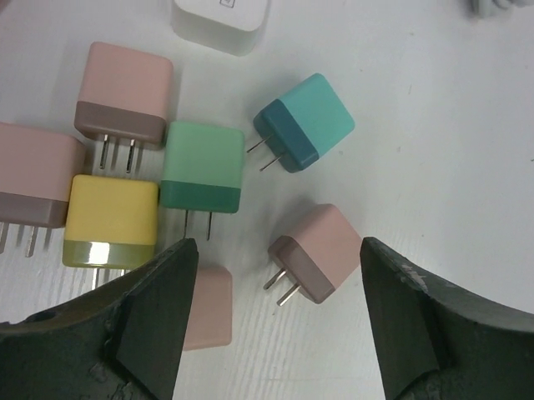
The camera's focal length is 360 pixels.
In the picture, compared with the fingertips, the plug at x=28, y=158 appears higher.
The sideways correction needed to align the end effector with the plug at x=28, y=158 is 116 mm left.
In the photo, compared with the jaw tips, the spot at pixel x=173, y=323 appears lower.
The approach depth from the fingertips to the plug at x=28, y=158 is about 41 mm.
